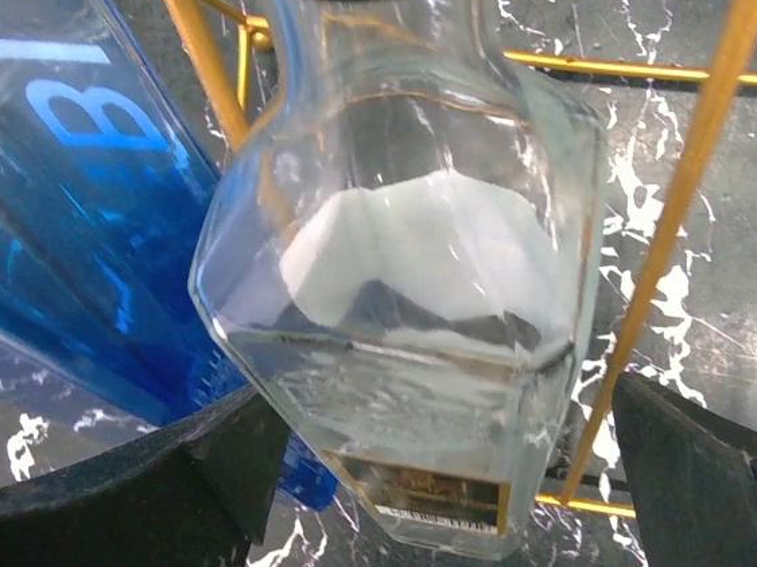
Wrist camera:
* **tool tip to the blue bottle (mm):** 106
